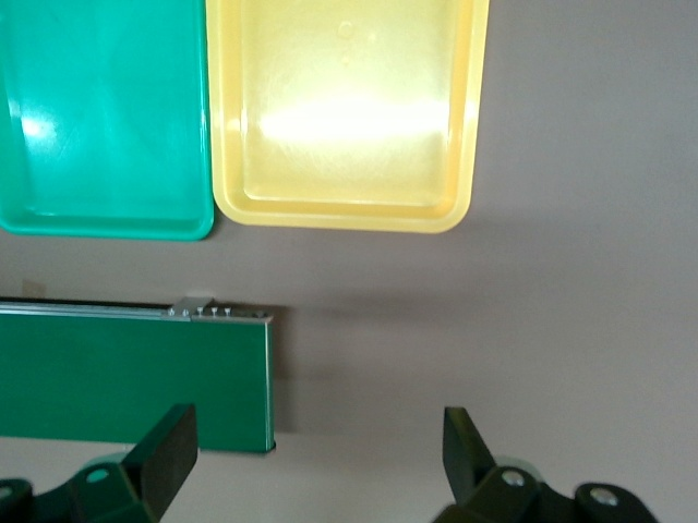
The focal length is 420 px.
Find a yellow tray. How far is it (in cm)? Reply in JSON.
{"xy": [344, 108], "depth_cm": 43.6}
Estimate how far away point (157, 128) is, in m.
0.453
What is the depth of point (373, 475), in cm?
53.5
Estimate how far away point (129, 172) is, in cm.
46.6
